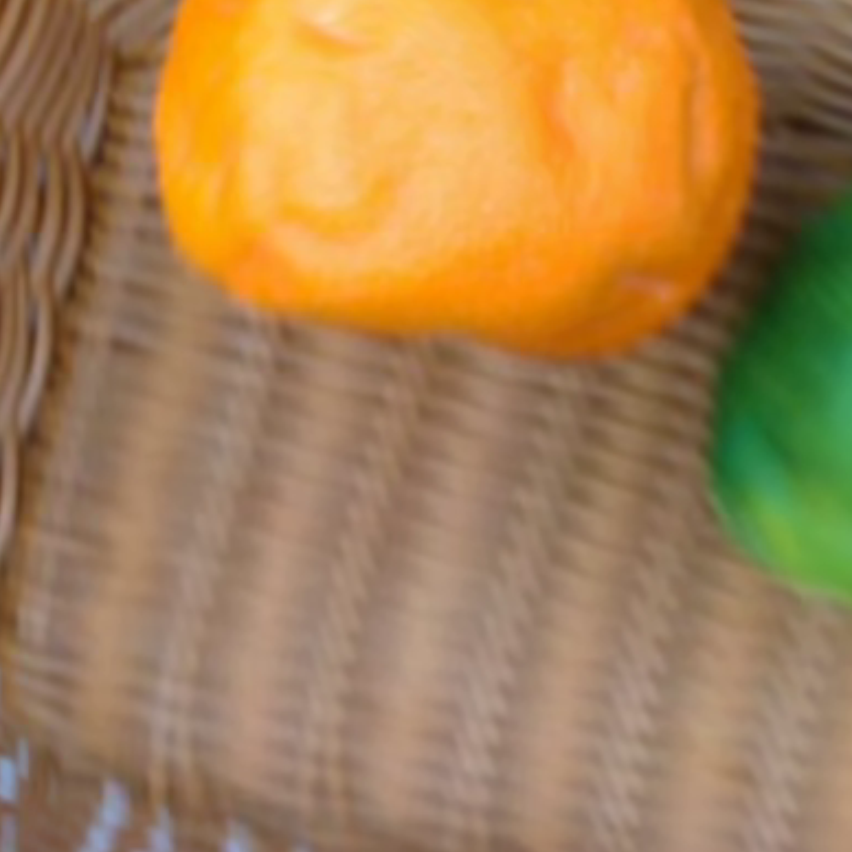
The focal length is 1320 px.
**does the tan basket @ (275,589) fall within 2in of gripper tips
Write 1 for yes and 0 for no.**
0

